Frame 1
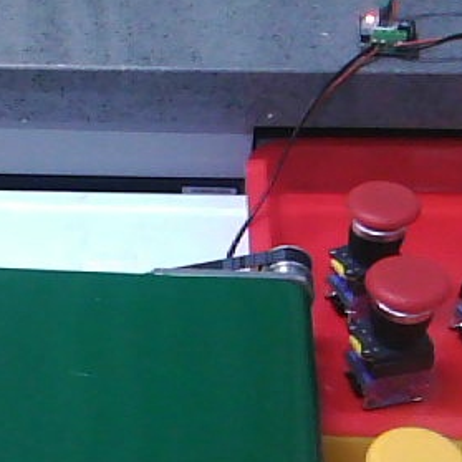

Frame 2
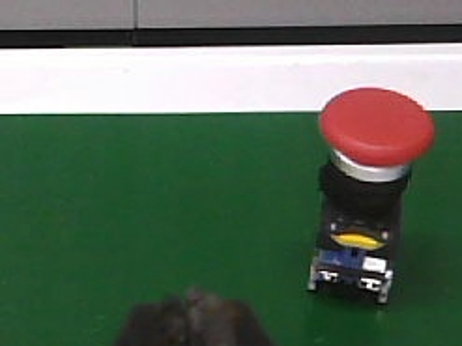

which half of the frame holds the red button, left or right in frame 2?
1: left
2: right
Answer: 2
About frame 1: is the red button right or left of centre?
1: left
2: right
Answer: 2
